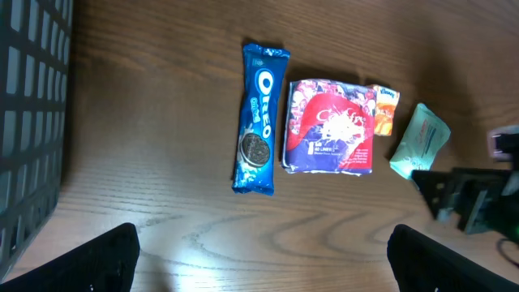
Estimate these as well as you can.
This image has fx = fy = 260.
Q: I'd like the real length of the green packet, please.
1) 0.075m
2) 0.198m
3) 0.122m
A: 3) 0.122m
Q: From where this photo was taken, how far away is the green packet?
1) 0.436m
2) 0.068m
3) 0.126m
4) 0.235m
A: 1) 0.436m
